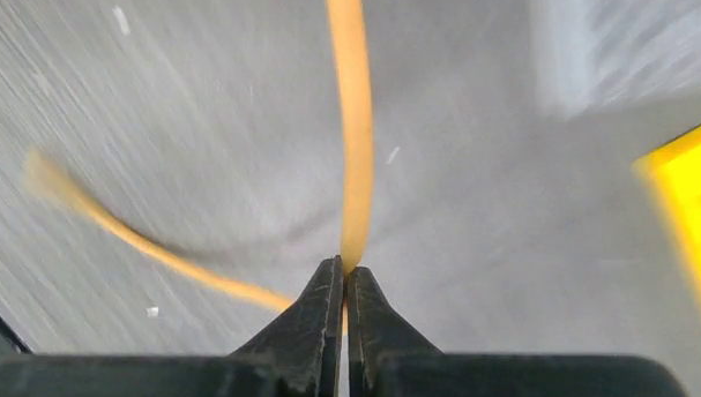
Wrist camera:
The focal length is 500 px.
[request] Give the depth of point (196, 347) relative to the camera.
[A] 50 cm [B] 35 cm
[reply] B
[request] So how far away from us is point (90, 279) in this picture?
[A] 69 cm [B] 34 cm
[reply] B
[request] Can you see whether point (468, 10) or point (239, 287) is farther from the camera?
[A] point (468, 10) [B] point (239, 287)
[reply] B
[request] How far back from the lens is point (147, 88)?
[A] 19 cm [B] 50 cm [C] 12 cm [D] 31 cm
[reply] D
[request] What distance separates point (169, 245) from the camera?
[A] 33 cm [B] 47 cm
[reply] A
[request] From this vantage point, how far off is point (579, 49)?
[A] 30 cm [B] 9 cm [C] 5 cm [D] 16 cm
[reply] A
